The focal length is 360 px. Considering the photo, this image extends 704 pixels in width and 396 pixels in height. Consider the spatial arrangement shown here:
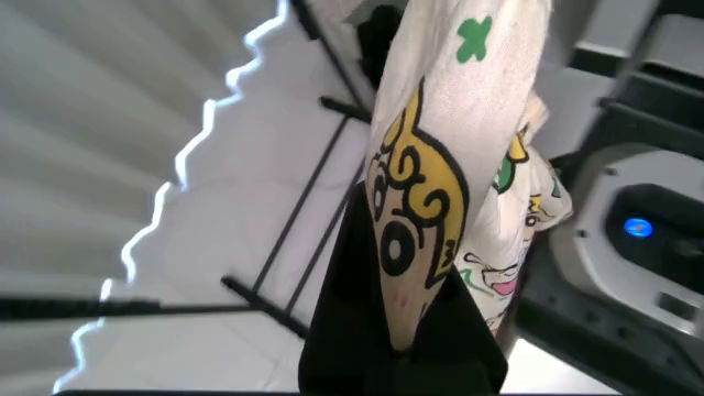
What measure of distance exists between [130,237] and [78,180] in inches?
11.59

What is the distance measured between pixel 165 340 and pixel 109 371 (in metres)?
0.24

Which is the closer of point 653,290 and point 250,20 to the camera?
point 653,290

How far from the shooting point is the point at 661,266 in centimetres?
29.4

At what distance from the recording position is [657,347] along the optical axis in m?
0.29

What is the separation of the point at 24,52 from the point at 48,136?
21.3cm

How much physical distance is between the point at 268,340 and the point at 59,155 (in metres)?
0.80

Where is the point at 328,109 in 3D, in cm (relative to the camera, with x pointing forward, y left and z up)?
(130.6, 8.2, 32.8)

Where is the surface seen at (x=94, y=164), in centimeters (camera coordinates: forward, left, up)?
(107.3, 77.8, 10.6)

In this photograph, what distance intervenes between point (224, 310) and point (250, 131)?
0.66 meters

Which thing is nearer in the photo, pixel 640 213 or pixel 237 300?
pixel 640 213

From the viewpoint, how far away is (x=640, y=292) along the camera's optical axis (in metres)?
0.29

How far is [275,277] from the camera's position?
3.866ft

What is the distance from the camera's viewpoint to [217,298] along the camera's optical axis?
1.22 meters

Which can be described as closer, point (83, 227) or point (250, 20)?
point (83, 227)

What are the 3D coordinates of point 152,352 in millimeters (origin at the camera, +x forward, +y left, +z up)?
(1220, 683, -527)

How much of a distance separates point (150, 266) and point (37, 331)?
35.8cm

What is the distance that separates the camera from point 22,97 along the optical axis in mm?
870

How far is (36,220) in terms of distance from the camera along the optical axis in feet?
3.27

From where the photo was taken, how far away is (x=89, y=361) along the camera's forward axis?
1271 mm

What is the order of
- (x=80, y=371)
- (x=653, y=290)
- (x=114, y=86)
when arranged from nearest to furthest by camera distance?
(x=653, y=290) → (x=114, y=86) → (x=80, y=371)

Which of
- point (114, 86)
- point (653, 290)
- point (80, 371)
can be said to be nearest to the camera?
point (653, 290)

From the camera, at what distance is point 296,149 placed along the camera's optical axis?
51.10 inches
